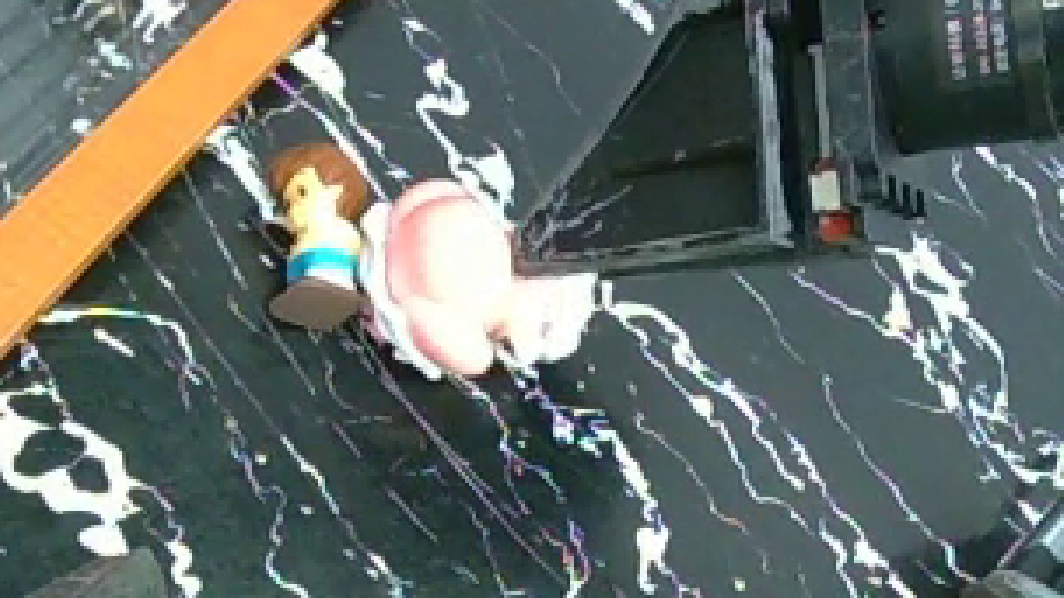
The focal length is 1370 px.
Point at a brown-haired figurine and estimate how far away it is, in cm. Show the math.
Location: (320, 187)
Opposite edges: (322, 141), (322, 330)
Apparent size = 330 - 141 = 189 px
Actual size ~ 5.2 cm
Depth = focal length * actual size / apparent size = 1370 * 5.2 / 189 = 37.7 cm
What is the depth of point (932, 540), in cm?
44.5
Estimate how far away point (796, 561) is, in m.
0.410
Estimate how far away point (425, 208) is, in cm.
36.4
